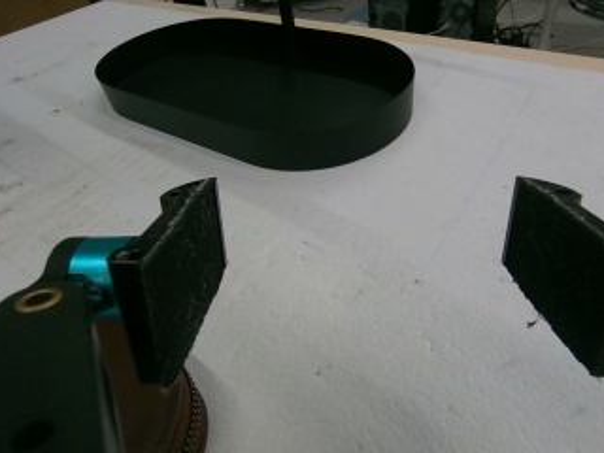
Input: If you measured straight from the spot at [259, 212] to the spot at [559, 419] with a ruler, what would you get in mm? Answer in JSON.
Output: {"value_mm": 177}
Input: Could you check which is nearer to the camera, the spot at [219, 110] or the spot at [429, 208]? Answer in JSON.
Output: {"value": "spot at [429, 208]"}
Input: What's the camera depth reading for the spot at [559, 419] in mm? Answer in JSON.
Output: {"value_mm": 140}
Input: Where along the depth axis is the spot at [484, 206], counting from the camera in mm? Answer in JSON.
Output: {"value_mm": 222}
Input: Measured from the camera, is the spot at [259, 212] farther than the spot at [459, 323]? Answer in JSON.
Output: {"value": true}
Input: Find the real distance, not the image one, between the spot at [465, 387] and the spot at [484, 206]. (Unit: mm) Answer in JSON.
Output: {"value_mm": 107}
Input: What depth would a depth sensor at the camera report for the spot at [465, 387] in mm? Answer in JSON.
Output: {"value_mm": 154}
